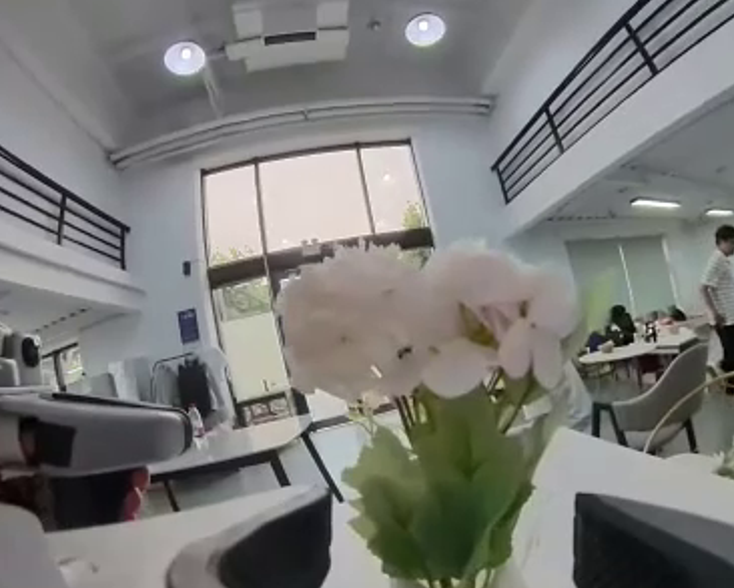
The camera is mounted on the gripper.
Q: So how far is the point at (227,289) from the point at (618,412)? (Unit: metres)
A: 5.04
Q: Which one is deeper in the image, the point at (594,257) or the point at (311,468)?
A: point at (594,257)
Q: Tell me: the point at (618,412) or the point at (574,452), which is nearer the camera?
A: point at (574,452)
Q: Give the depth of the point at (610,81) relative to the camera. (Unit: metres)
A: 2.26
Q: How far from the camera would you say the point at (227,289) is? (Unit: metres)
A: 4.75
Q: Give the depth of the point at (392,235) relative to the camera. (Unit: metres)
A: 4.89
